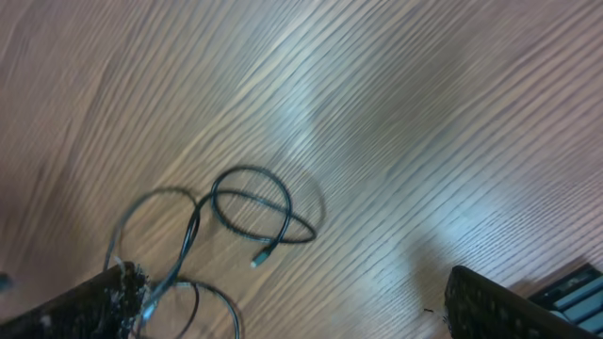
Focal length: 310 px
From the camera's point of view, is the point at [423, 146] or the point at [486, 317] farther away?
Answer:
It's the point at [423, 146].
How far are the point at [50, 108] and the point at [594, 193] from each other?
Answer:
About 0.575 meters, straight-line.
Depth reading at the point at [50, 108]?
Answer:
0.348 meters, roughly.
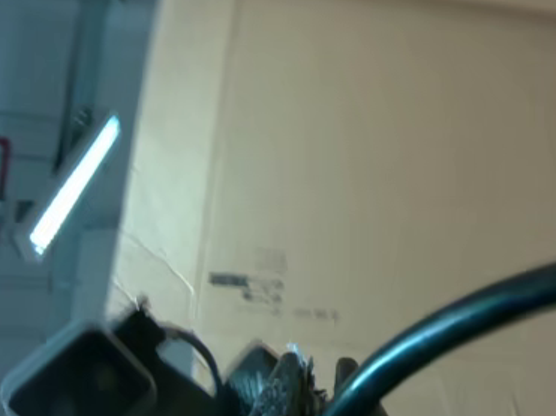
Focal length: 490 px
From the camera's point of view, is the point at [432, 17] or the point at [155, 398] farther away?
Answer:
It's the point at [432, 17].
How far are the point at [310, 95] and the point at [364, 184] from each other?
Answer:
About 0.187 meters, straight-line.
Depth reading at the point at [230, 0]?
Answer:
0.877 meters, roughly.
